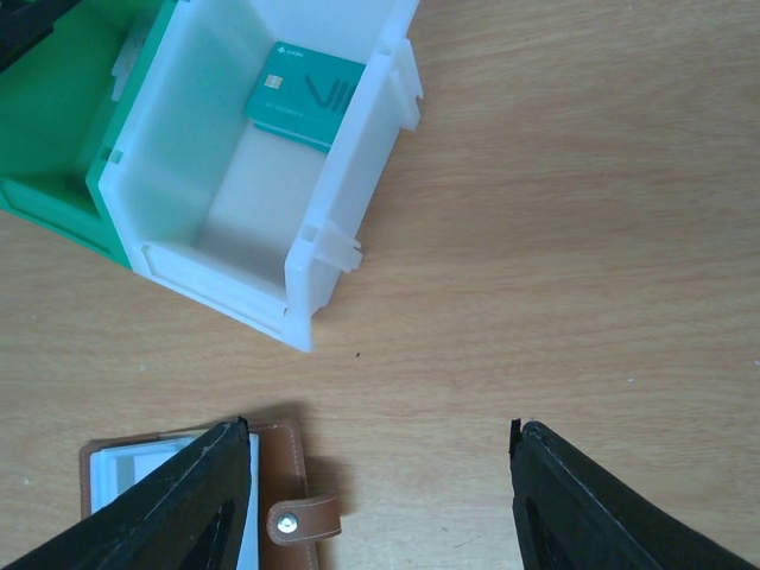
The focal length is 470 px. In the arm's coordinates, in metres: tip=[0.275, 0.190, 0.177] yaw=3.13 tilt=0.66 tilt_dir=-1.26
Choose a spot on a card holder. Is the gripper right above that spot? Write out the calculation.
Card holder: pixel (283, 489)
Going straight down, the gripper lands at: (453, 392)
Gap right in the image ≈ -0.089 m
Gap up in the image ≈ -0.051 m
Image right, in the arm's axes = (cos(yaw), sin(yaw)) = (cos(3.13), sin(3.13)) = (-1.000, 0.012)
Image up, in the arm's axes = (-sin(yaw), cos(yaw)) = (-0.012, -1.000)
Move = gap right × image right + gap up × image up = -0.089 × (-1.000, 0.012) + (-0.051) × (-0.012, -1.000) = (0.090, 0.050) m
Target = tip + move = (0.275, 0.190) + (0.090, 0.050) = (0.365, 0.240) m
Length of the move = √(0.090² + 0.050²) = 0.103 m
Lined up (within 0.02 m)? 0.103 ≥ 0.02, so no
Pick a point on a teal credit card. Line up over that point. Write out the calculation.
Teal credit card: pixel (304, 89)
Going straight down, the gripper lands at: (453, 392)
Gap right in the image ≈ -0.084 m
Gap up in the image ≈ 0.180 m
Image right, in the arm's axes = (cos(yaw), sin(yaw)) = (cos(3.13), sin(3.13)) = (-1.000, 0.012)
Image up, in the arm's axes = (-sin(yaw), cos(yaw)) = (-0.012, -1.000)
Move = gap right × image right + gap up × image up = -0.084 × (-1.000, 0.012) + 0.180 × (-0.012, -1.000) = (0.082, -0.181) m
Target = tip + move = (0.275, 0.190) + (0.082, -0.181) = (0.357, 0.009) m
Length of the move = √(0.082² + (-0.181)²) = 0.199 m
Already lined up (within 0.02 m)? 0.199 ≥ 0.02, so no
